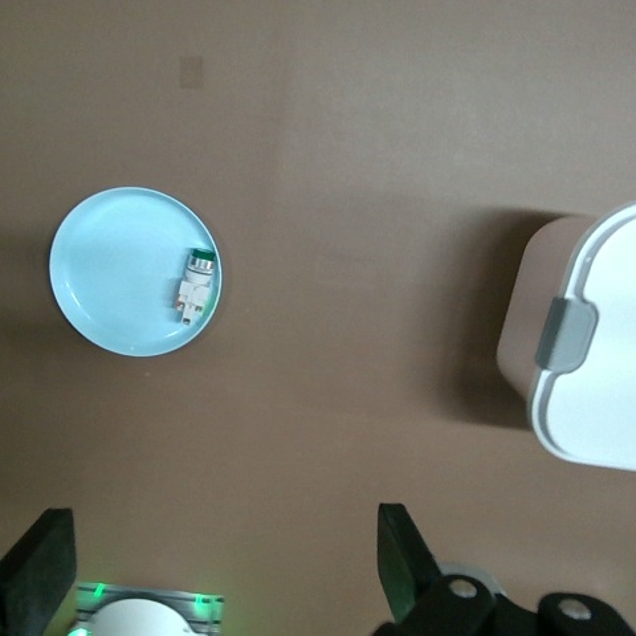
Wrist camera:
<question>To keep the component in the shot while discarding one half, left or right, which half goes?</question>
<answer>Right.</answer>
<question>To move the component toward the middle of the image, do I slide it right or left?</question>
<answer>Right.</answer>
